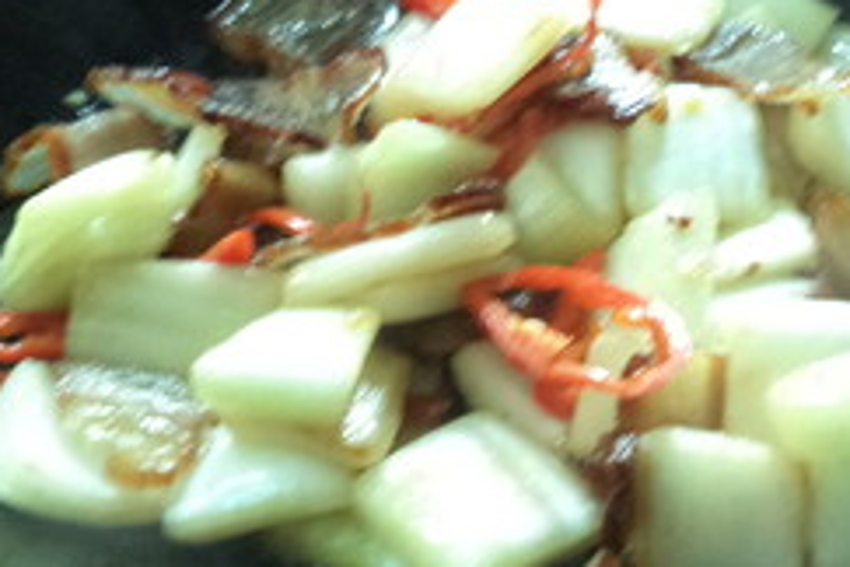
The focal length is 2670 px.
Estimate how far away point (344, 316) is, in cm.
44.1
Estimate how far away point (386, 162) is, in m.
0.47
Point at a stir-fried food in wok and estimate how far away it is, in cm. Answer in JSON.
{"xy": [529, 285], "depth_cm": 46.1}
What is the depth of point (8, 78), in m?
0.50
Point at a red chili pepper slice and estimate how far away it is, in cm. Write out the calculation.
Pixel: (571, 327)
Opposite edges: (463, 295), (687, 358)
Apparent span = √((687 − 463)² + (358 − 295)²) = 233 px
Real span ≈ 3.9 cm
Distance from the camera = focal length × real span / apparent span = 2670 × 3.9 / 233 = 44.7 cm
